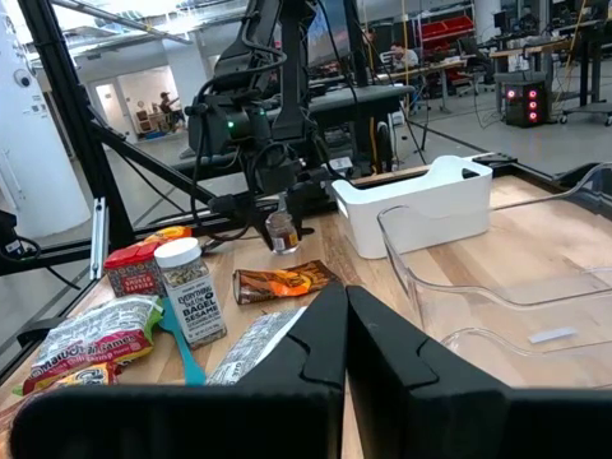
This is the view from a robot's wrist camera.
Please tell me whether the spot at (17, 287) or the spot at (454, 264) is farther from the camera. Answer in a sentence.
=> The spot at (17, 287) is the more distant one.
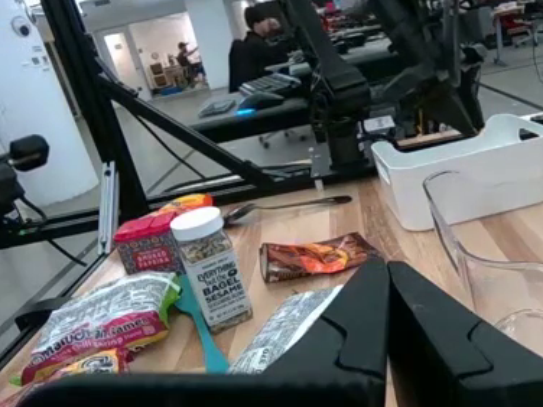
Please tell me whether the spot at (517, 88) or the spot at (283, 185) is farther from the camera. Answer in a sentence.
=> The spot at (517, 88) is the more distant one.
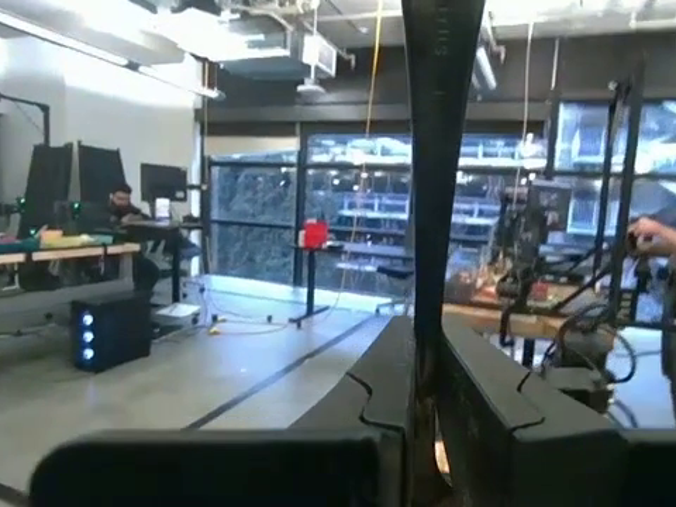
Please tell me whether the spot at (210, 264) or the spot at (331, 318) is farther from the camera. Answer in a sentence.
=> The spot at (210, 264) is the more distant one.
